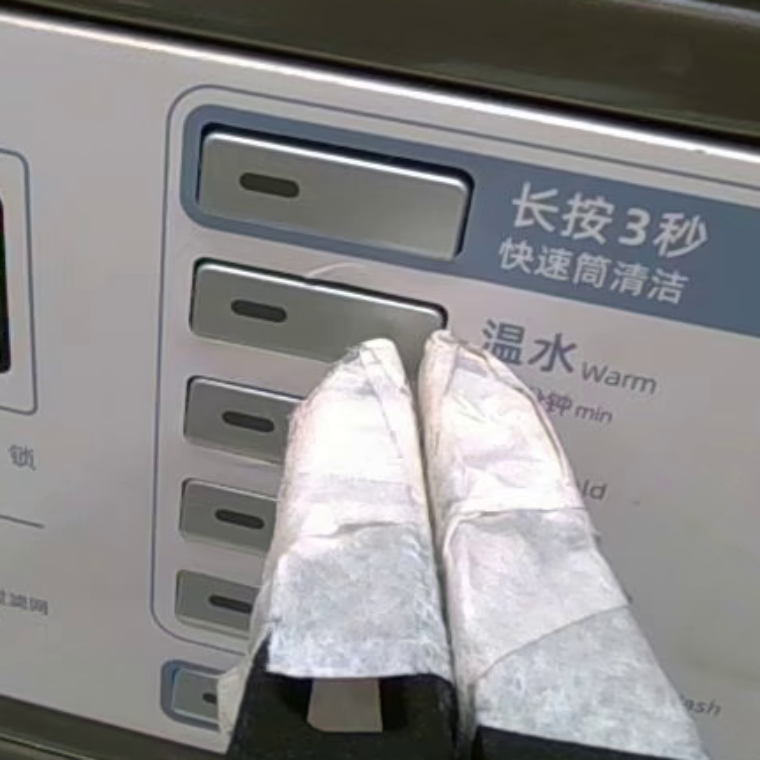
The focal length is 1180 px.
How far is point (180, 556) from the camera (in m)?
0.155
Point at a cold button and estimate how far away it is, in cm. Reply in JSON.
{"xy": [304, 189], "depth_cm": 12.0}
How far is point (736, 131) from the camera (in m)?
0.109
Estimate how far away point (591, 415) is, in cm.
12.8
